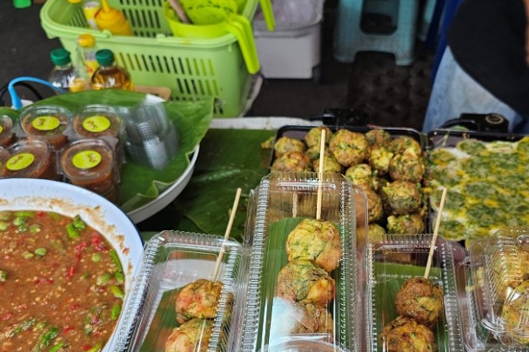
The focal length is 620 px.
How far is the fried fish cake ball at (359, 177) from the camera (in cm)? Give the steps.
Opposite edges: (344, 175), (373, 175)
Real span ≈ 3.2 cm
Span in the image = 373 - 344 = 29 px
Distance = focal length · real span / span in the image = 620 · 3.2 / 29 = 68.4 cm
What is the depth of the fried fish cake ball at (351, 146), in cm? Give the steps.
Opposite edges: (328, 148), (369, 148)
Real span ≈ 4.7 cm
Span in the image = 369 - 328 = 41 px
Distance = focal length · real span / span in the image = 620 · 4.7 / 41 = 71.1 cm
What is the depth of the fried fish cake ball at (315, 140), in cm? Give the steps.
Opposite edges: (304, 139), (330, 139)
Real span ≈ 3.2 cm
Span in the image = 330 - 304 = 26 px
Distance = focal length · real span / span in the image = 620 · 3.2 / 26 = 76.3 cm
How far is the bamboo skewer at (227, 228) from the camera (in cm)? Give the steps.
Opposite edges: (240, 187), (213, 280)
Real span ≈ 8.6 cm
Span in the image = √((240 - 213)² + (280 - 187)²) = 97 px
Distance = focal length · real span / span in the image = 620 · 8.6 / 97 = 55.0 cm
